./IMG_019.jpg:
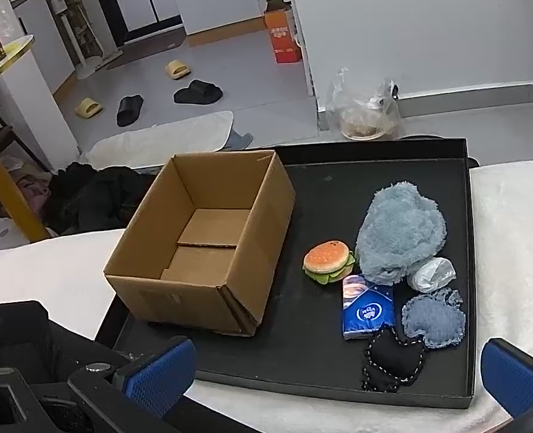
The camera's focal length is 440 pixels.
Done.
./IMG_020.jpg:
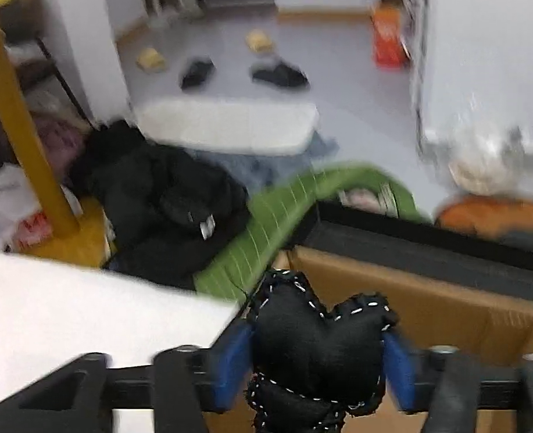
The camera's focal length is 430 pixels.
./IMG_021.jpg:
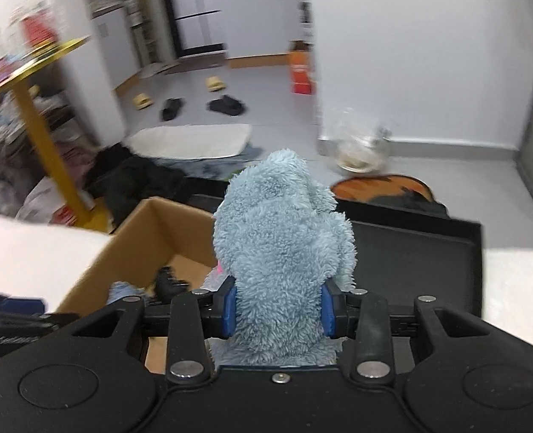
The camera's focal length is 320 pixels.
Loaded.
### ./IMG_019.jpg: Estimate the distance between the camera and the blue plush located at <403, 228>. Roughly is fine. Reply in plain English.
The z-distance from the camera to the blue plush located at <403, 228> is 41cm.

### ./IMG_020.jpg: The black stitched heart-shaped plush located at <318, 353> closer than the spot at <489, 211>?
yes

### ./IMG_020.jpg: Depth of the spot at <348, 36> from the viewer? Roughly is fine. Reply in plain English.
From where the picture was taken, the spot at <348, 36> is about 192cm away.

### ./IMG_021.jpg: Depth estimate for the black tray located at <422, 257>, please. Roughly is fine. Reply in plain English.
The depth of the black tray located at <422, 257> is 32cm.

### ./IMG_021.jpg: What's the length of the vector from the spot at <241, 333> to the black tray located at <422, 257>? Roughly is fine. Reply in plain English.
The Euclidean distance from the spot at <241, 333> to the black tray located at <422, 257> measures 27cm.

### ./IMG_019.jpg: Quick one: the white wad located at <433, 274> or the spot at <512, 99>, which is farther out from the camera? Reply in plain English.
Of the spot at <512, 99> and the white wad located at <433, 274>, the more remote from the camera is the spot at <512, 99>.

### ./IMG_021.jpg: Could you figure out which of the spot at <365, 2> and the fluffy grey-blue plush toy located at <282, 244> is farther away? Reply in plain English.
Comparing the spot at <365, 2> with the fluffy grey-blue plush toy located at <282, 244>, the object at greater depth is the spot at <365, 2>.

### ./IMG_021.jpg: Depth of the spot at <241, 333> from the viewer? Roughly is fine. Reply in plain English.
The distance between the lens and the spot at <241, 333> is 11cm.

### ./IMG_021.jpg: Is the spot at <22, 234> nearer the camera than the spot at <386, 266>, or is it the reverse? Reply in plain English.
Between the spot at <386, 266> and the spot at <22, 234>, the nearer to the camera turns out to be the spot at <386, 266>.

